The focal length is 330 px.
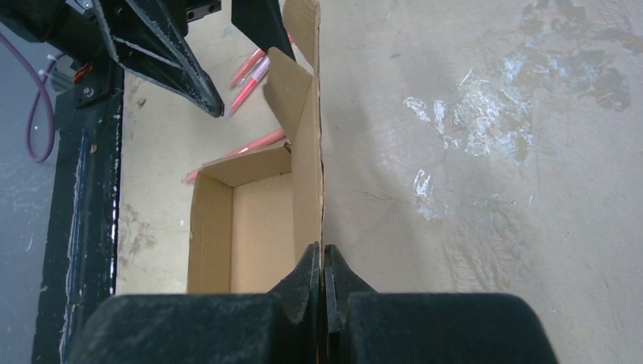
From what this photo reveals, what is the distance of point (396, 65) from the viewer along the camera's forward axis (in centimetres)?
33.2

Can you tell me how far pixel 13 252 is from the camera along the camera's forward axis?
0.442 m

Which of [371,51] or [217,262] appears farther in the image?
[371,51]

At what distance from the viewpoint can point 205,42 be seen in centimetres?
44.3

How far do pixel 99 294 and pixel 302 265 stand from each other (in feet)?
1.234

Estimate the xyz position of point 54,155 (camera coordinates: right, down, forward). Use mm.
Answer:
(-397, -43, 474)

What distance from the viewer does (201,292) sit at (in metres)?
0.286

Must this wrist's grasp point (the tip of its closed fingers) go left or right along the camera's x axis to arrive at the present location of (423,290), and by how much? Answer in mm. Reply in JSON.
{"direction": "right", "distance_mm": 80}

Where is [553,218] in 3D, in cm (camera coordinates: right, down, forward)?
(17.2, 2.5, 24.8)

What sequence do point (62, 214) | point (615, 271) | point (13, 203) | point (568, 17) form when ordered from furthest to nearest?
point (13, 203)
point (62, 214)
point (568, 17)
point (615, 271)

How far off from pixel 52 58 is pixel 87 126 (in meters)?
0.198

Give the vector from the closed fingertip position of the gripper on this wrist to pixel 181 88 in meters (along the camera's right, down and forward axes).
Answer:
(-0.096, -0.101, 0.074)

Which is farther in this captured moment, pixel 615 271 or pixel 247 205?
pixel 247 205

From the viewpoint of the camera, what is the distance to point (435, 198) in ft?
0.925

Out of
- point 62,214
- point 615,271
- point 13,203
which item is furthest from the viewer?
point 13,203

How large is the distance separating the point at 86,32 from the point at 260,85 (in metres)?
0.304

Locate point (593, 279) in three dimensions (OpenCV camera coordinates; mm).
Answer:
(187, 66, 229)

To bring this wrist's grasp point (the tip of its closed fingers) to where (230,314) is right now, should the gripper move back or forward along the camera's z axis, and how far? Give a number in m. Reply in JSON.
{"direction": "back", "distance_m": 0.113}

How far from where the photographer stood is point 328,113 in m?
0.343

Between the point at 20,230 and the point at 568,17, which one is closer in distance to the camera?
the point at 568,17

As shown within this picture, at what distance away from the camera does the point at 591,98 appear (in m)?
0.262

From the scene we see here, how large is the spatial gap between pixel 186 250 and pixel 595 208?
37.3cm

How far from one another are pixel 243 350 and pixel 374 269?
0.858ft

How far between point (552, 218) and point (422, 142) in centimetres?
11.8

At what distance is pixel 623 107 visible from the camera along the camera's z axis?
253mm

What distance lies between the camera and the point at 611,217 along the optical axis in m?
0.235

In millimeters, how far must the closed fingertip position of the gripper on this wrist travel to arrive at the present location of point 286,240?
172
